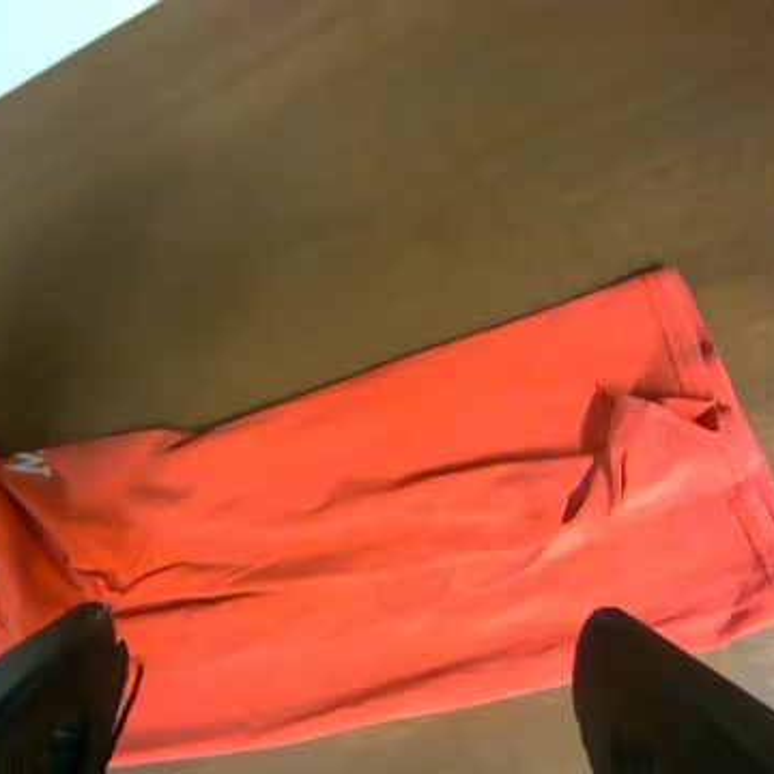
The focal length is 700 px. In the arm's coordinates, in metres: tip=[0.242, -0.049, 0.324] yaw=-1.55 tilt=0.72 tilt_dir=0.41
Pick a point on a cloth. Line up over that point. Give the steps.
Cloth: at (355, 555)
Spot straight below the gripper: (530, 570)
Gap right in the picture ~ -0.106 m
Gap up in the picture ~ 0.008 m
Picture right, in the arm's axes = (cos(yaw), sin(yaw)) = (cos(-1.55), sin(-1.55)) = (0.021, -1.000)
Picture up, in the arm's axes = (-sin(yaw), cos(yaw)) = (1.000, 0.021)
Move = gap right * picture right + gap up * picture up = -0.106 * (0.021, -1.000) + 0.008 * (1.000, 0.021) = (0.006, 0.106) m
Target = tip + move = (0.242, -0.049) + (0.006, 0.106) = (0.248, 0.057) m
Length of the move = sqrt(0.006**2 + 0.106**2) = 0.106 m
Lined up before the move (within 0.02 m)? 0.106 >= 0.02, so no
